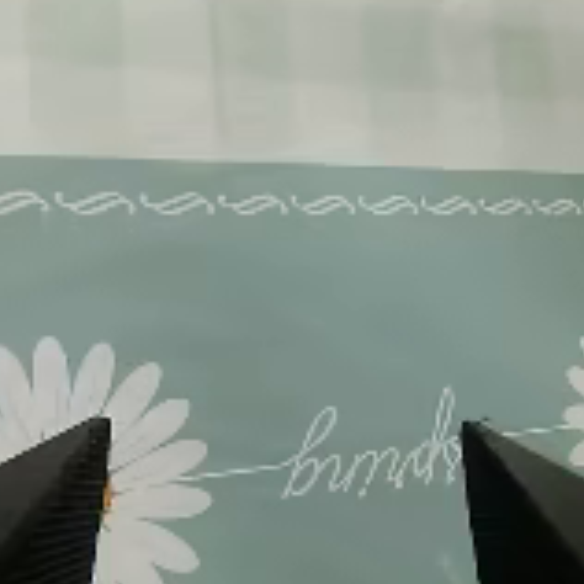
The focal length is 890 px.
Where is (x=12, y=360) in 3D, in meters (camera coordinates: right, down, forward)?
(-0.105, 0.026, 0.333)

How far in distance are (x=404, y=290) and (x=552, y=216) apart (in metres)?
0.10

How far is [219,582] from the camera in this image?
35.6 centimetres

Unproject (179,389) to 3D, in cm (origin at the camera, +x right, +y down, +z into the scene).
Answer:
(-4.6, 4.0, 35.9)

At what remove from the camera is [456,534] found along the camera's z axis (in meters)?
0.41

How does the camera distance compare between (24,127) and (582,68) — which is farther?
(582,68)

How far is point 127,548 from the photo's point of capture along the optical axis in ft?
1.12

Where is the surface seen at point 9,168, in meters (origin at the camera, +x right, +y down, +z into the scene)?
(-0.108, -0.048, 0.343)

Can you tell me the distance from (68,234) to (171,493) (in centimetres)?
11.0

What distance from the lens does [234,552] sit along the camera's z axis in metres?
0.36

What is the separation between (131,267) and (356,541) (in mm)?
153

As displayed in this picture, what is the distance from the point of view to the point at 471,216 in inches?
17.10

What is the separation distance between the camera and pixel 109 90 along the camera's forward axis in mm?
364

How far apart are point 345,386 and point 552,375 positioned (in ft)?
0.39

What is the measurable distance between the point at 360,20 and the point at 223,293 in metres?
0.15

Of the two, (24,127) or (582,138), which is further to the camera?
(582,138)

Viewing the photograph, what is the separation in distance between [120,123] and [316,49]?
0.10m

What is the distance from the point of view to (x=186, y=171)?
0.37m

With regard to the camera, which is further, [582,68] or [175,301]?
[582,68]

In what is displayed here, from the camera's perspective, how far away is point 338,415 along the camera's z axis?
0.39 metres

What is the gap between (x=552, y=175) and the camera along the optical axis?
0.46 metres
